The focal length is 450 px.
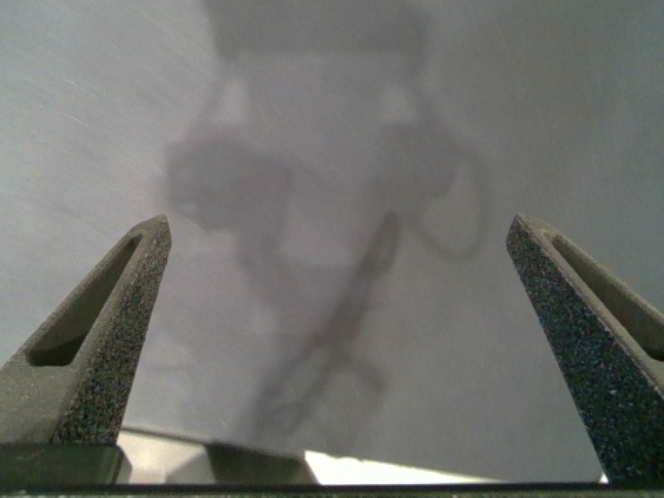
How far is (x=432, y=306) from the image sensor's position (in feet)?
0.86

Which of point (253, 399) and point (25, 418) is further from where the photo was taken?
point (253, 399)

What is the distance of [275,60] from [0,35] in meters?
0.11

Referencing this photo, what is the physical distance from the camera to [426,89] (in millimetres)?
194

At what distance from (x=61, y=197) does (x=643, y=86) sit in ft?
0.87

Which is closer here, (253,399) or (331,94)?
(331,94)

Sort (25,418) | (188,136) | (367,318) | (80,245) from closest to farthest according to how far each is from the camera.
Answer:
(25,418), (188,136), (80,245), (367,318)

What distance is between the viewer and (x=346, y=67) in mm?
186

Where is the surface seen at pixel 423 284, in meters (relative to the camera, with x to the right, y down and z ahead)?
(0.050, 0.019, 0.252)

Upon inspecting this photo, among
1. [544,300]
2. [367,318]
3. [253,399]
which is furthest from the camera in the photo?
[253,399]

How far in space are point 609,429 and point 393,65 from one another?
15.1 centimetres

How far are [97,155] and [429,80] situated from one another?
149mm

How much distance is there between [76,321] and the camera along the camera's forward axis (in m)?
0.08

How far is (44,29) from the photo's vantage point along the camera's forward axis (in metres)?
0.17

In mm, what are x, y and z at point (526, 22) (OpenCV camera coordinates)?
(77, -90, 184)

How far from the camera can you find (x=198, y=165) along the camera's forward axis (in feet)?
0.66

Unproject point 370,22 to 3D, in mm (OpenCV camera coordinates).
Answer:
(14, -89, 178)

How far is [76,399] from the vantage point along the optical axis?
6.8 centimetres

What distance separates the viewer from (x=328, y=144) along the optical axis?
0.666 feet

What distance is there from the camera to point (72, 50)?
0.560 feet

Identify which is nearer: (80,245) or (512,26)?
(512,26)

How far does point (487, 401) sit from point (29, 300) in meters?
0.29

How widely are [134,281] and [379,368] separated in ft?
0.71
